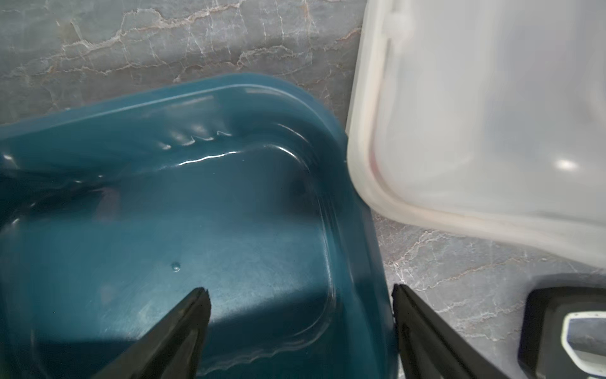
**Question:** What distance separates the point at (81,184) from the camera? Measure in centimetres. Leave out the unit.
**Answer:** 14.7

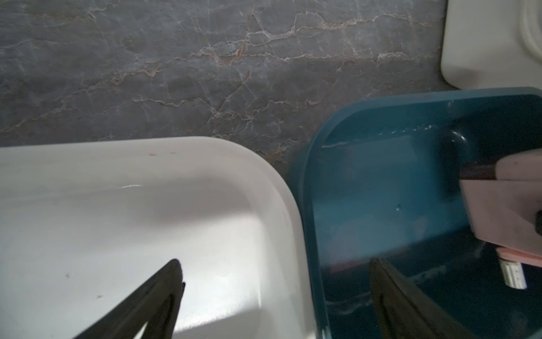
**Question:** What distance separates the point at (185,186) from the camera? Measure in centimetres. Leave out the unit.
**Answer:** 13.9

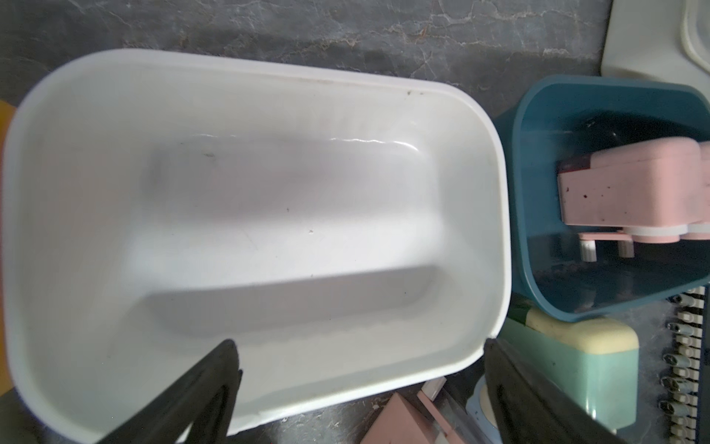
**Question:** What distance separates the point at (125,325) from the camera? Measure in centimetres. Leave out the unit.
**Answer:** 14.8

